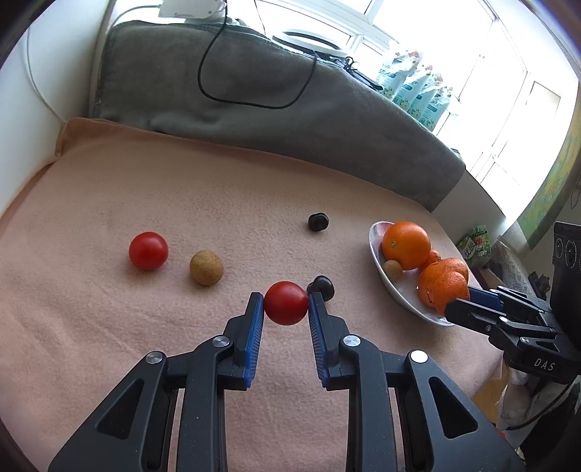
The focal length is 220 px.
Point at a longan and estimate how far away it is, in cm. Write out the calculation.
Location: (206, 268)
Endpoints: (206, 249), (206, 286)
Apparent size = 286 − 249 = 37 px
Physical size ≈ 2.9 cm
Depth = focal length × physical size / apparent size = 220 × 2.9 / 37 = 17.2 cm
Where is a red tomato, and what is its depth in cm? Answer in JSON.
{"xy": [286, 302], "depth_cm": 11.5}
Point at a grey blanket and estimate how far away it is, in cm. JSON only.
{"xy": [254, 97], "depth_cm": 27.9}
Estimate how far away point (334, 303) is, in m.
0.20
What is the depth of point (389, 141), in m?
0.37
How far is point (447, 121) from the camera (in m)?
1.09
